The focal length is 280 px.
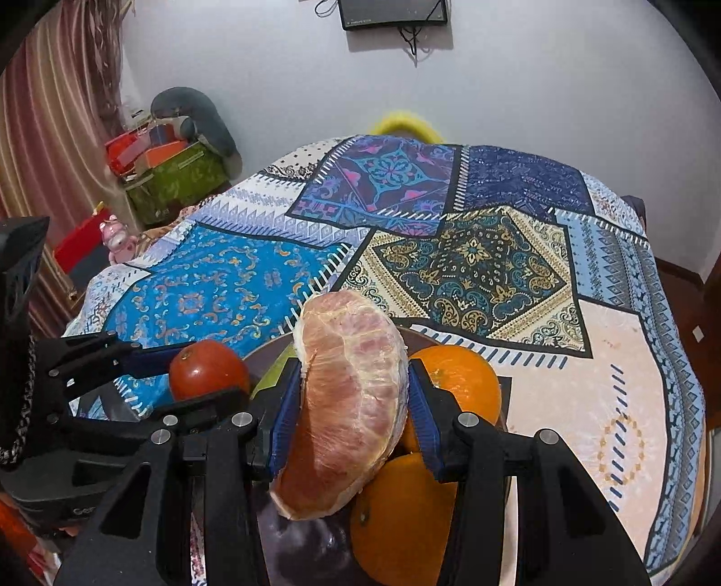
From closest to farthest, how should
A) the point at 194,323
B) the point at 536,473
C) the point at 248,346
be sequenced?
the point at 536,473 < the point at 248,346 < the point at 194,323

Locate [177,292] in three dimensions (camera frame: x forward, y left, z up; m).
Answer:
(0.255, 0.197, 0.001)

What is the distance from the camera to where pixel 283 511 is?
8.9cm

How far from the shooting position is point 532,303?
0.22m

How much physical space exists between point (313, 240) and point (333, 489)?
27.5 cm

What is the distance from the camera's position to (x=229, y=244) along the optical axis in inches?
12.93

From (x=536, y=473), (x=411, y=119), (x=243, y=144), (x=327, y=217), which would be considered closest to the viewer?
(x=536, y=473)

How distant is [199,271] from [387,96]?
105.7 centimetres

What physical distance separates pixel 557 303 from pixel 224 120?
5.239 ft

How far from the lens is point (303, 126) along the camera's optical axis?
111.6 cm

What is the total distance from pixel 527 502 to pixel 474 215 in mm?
300

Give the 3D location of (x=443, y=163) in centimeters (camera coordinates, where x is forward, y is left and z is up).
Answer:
(39.9, -13.3, 20.7)

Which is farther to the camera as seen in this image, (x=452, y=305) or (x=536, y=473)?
(x=452, y=305)

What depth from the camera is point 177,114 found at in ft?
3.20

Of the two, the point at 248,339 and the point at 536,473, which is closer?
the point at 536,473

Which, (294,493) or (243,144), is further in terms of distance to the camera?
(243,144)

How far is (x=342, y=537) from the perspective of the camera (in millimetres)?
110

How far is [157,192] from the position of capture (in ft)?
3.37

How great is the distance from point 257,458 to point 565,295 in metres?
0.28

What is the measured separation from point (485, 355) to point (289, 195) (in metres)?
0.33

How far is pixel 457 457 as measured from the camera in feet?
0.21

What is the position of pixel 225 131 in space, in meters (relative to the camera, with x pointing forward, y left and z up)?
(1.136, 0.682, 0.831)

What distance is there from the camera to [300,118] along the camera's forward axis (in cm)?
108.9
